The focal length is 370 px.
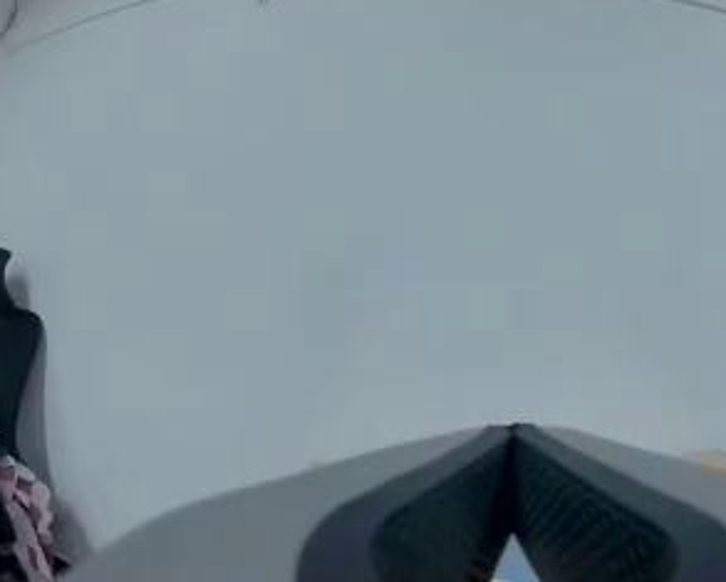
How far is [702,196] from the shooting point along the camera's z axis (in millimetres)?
655

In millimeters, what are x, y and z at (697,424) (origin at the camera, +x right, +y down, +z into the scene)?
(775, 368, 647)

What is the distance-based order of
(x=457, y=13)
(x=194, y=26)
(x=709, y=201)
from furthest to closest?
(x=194, y=26) → (x=457, y=13) → (x=709, y=201)

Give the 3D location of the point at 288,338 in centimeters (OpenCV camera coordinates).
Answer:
(-17.9, 11.2, 94.3)

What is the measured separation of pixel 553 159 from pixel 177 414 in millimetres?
1179

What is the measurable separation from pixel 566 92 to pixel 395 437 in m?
0.956

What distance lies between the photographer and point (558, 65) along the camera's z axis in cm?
77.1

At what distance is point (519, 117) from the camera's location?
0.799 meters

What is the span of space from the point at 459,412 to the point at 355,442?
0.254 m

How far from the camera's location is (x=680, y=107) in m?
0.670

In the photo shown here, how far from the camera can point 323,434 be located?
91.0 cm

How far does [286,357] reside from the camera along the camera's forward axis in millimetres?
943

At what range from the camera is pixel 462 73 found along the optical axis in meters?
0.842

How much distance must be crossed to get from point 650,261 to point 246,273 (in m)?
0.999

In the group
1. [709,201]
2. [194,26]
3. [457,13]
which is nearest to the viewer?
[709,201]

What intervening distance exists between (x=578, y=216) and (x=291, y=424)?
0.855 m

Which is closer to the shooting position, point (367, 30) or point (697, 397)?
point (697, 397)

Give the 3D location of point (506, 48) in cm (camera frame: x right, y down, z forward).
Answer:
(33.8, -64.8, 81.1)

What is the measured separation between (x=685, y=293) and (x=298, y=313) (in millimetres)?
948

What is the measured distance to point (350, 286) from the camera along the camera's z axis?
0.903 m

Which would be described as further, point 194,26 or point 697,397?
point 194,26

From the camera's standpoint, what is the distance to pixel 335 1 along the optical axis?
95.2cm

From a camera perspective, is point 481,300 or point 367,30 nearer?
point 481,300
